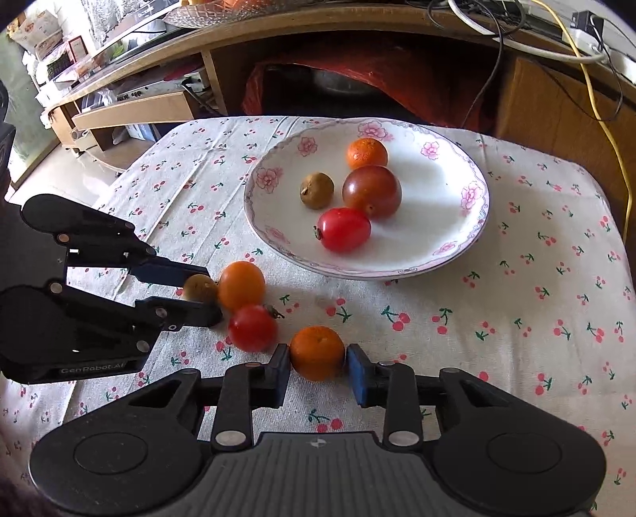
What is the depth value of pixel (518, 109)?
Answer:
0.222 metres.
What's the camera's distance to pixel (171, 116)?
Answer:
0.382 metres.
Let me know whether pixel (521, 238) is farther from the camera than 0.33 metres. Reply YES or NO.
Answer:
NO.
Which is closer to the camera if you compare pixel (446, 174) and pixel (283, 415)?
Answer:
Pixel (283, 415).
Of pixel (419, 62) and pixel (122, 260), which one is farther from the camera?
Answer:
Pixel (419, 62).
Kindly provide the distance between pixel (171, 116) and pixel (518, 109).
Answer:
0.488 metres.
